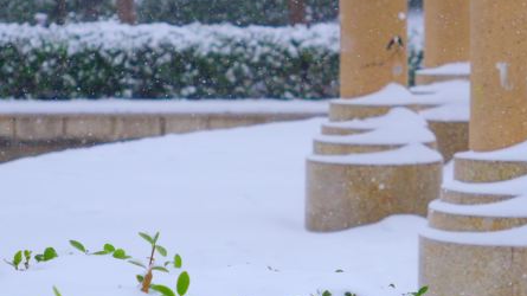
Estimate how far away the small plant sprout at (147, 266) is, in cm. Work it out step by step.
Opposite edges: (69, 240), (150, 291)
Physical span ≈ 23.9 cm
Span in the image = sqrt((150 - 69)^2 + (291 - 240)^2) = 96 px
Focal length ≈ 1260 px
Depth = focal length * physical span / span in the image = 1260 * 23.9 / 96 = 313.7 cm
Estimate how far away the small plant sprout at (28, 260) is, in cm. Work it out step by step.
Opposite edges: (8, 265), (55, 248)
Physical span ≈ 13.4 cm
Span in the image = sqrt((55 - 8)^2 + (265 - 248)^2) = 50 px
Depth = focal length * physical span / span in the image = 1260 * 13.4 / 50 = 337.7 cm
